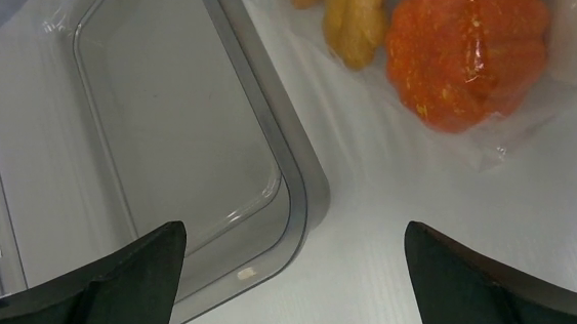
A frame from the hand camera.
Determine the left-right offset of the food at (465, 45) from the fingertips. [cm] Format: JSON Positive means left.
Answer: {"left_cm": -8}
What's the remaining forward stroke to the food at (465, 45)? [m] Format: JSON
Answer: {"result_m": 0.08}
